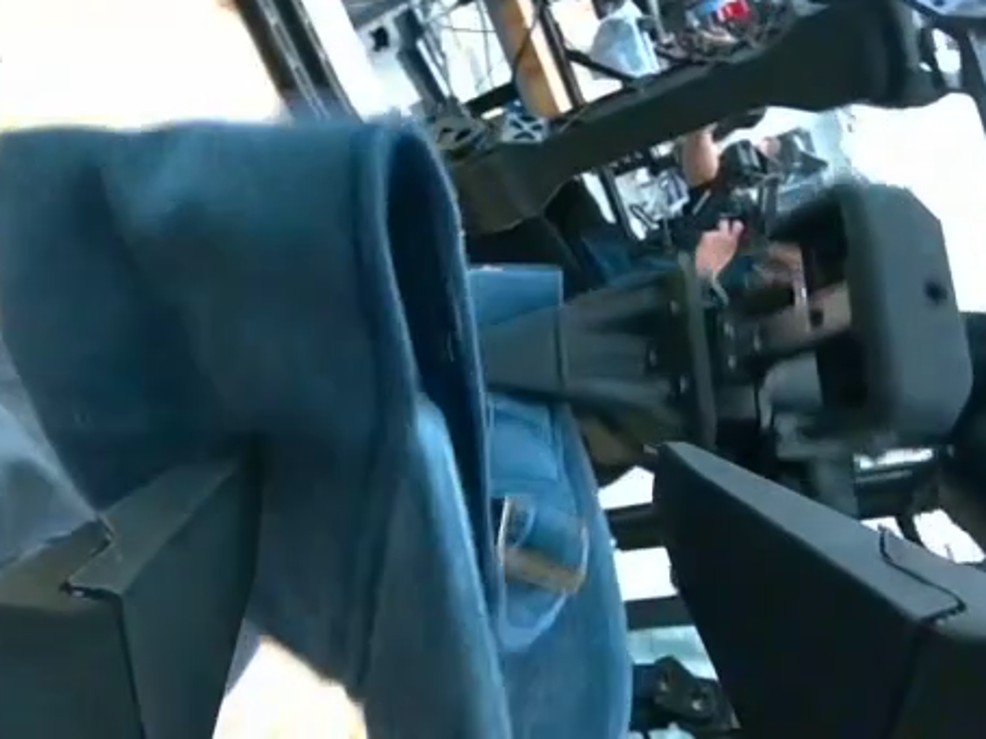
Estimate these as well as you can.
<question>Which vertical adjustment, up or down in the camera picture, aims the jaws straight at the blue denim hat at pixel (228, 269)?</question>
<answer>The gripper, to aim squarely at the blue denim hat at pixel (228, 269), must move in the image up.</answer>
<question>Does the blue denim hat at pixel (228, 269) lie left or right of the jaws?</question>
<answer>The lateral correction needed for the blue denim hat at pixel (228, 269) is to the left.</answer>
